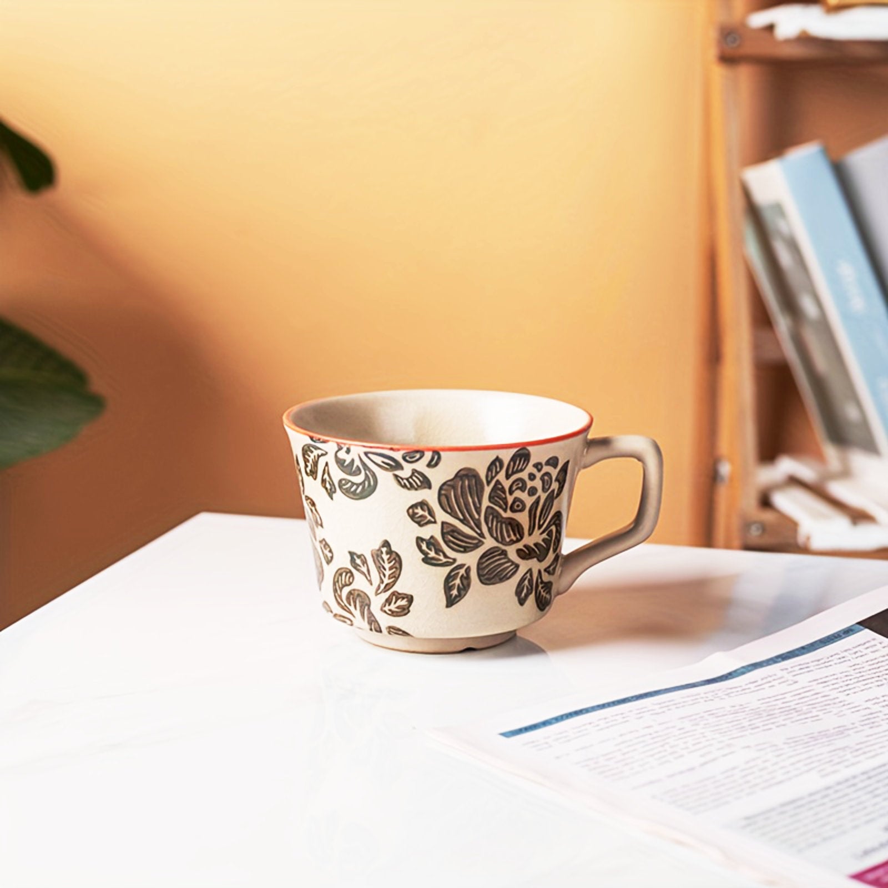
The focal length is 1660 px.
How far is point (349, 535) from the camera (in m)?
0.532
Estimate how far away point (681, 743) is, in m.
0.476
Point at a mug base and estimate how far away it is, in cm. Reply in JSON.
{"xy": [433, 643], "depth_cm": 54.2}
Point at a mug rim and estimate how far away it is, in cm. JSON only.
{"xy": [436, 448], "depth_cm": 51.1}
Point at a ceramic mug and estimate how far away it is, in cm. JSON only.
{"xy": [451, 510], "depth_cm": 52.0}
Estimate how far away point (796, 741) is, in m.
0.478
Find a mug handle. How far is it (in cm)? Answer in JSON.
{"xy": [644, 510], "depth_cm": 57.3}
